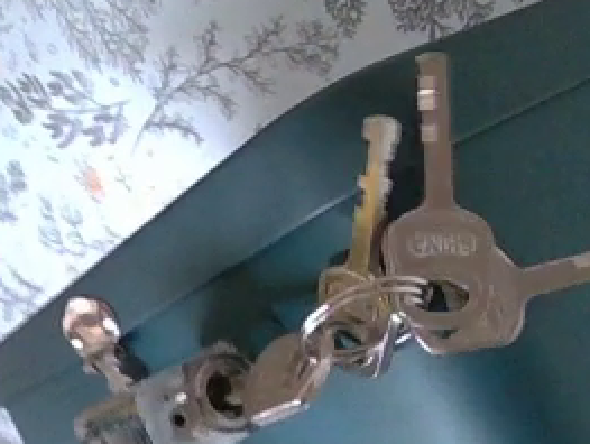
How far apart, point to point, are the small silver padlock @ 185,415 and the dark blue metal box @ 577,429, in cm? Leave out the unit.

5.5

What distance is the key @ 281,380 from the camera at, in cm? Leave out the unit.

12.3

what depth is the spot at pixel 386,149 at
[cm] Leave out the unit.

12.1

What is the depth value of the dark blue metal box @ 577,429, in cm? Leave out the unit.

12.7

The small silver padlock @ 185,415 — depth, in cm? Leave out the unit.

13.0

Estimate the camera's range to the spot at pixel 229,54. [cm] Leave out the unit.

31.7

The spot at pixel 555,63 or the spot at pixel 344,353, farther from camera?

spot at pixel 555,63

